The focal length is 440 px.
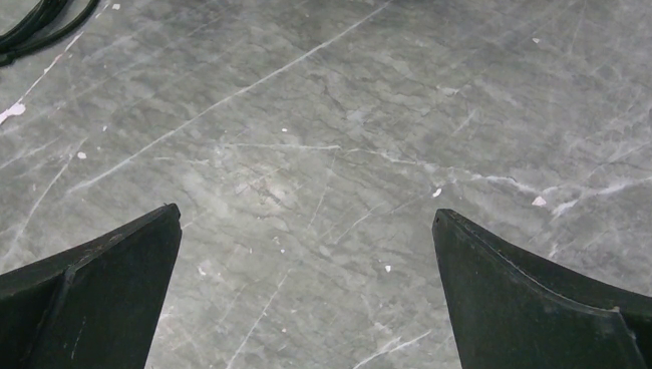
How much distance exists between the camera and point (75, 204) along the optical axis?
350mm

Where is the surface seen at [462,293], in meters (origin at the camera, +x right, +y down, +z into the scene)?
(0.037, 0.030, 0.121)

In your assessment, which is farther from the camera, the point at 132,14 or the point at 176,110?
the point at 132,14

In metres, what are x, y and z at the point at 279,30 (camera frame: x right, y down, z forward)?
(-0.041, -0.133, 0.371)

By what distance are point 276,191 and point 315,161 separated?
0.038 metres

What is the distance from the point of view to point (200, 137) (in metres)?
0.355

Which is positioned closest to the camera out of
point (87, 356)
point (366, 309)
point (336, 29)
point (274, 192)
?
point (87, 356)

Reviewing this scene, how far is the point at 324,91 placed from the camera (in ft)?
1.166

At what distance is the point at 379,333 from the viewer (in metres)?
0.314

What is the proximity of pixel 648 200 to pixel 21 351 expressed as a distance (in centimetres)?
37.9

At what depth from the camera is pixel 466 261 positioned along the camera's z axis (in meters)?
0.117

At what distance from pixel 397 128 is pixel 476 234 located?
235 millimetres

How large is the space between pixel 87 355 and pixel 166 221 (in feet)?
0.167

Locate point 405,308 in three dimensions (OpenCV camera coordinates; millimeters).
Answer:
(57, 88, 316)

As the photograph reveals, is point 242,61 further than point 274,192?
Yes

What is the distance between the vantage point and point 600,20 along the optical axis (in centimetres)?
35.2

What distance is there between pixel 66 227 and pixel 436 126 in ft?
1.005

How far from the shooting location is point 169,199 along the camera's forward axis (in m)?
0.346

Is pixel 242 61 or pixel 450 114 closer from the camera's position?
pixel 450 114

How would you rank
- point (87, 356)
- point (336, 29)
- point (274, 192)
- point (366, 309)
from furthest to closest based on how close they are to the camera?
point (336, 29), point (274, 192), point (366, 309), point (87, 356)

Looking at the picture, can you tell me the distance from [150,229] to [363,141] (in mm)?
237

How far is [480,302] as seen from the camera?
0.108m

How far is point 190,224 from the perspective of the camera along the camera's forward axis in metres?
0.340
